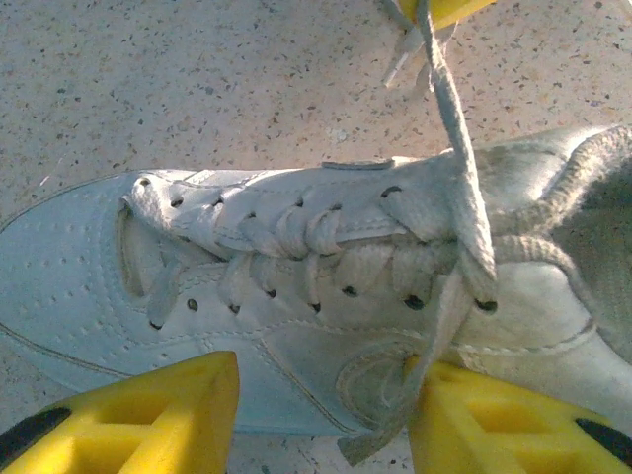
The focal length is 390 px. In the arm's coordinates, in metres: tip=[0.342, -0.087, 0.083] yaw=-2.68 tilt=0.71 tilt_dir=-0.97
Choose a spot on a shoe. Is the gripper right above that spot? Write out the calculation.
Shoe: pixel (286, 267)
Spot straight below the gripper: (323, 375)
Error right in the image: about -0.006 m
Error up in the image: about 0.025 m
Image right, in the arm's axes = (cos(yaw), sin(yaw)) = (cos(-2.68), sin(-2.68)) = (-0.895, -0.445)
Image up, in the arm's axes = (-sin(yaw), cos(yaw)) = (0.445, -0.895)
Move = error right * image right + error up * image up = -0.006 * (-0.895, -0.445) + 0.025 * (0.445, -0.895) = (0.016, -0.020) m
Target = tip + move = (0.342, -0.087) + (0.016, -0.020) = (0.358, -0.107) m
Distance to move = sqrt(0.016^2 + (-0.020)^2) = 0.026 m
Lined up (within 0.02 m)? 0.026 >= 0.02, so no
